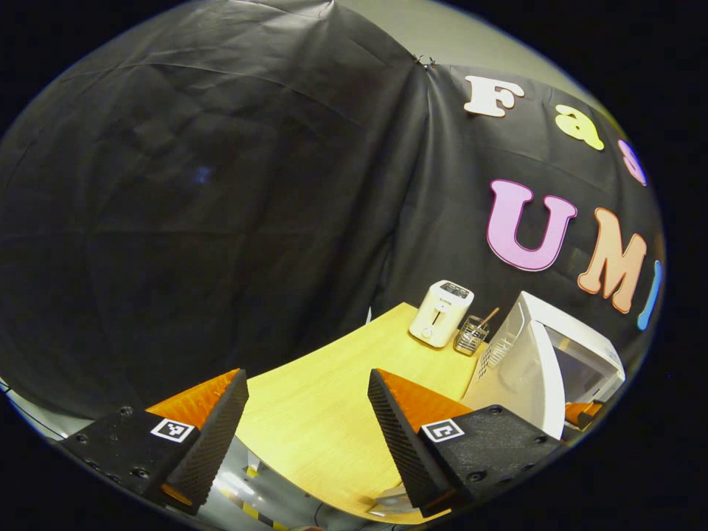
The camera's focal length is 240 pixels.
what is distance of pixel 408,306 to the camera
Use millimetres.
808 millimetres
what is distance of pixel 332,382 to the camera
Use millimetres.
372 millimetres
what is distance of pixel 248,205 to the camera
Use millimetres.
403 millimetres
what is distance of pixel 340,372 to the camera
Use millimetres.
403 millimetres
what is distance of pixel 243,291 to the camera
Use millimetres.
468 millimetres
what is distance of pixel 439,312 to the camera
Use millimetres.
556 millimetres
